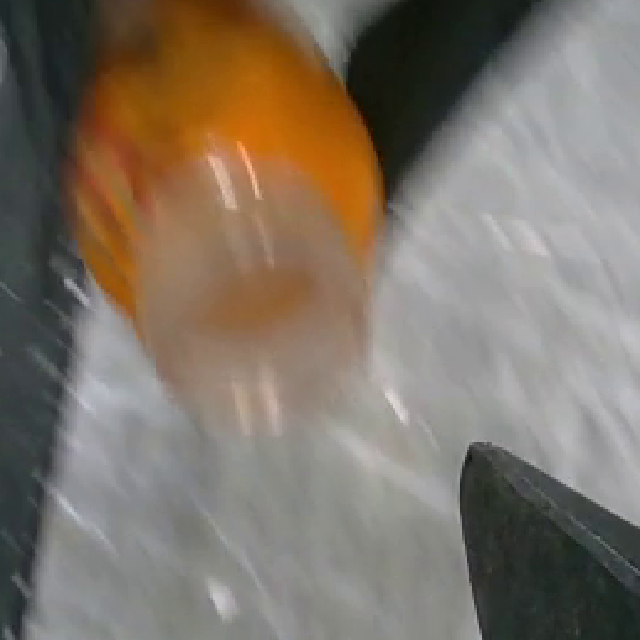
Q1. To pick up the stubby orange bottle at (x=226, y=179), how wide is it across? [millimeters] Roughly is fine.
A1. 59 mm

Q2. What's the range from the camera to the stubby orange bottle at (x=226, y=179)? [millimeters] Roughly is fine.
A2. Its depth is about 159 mm.

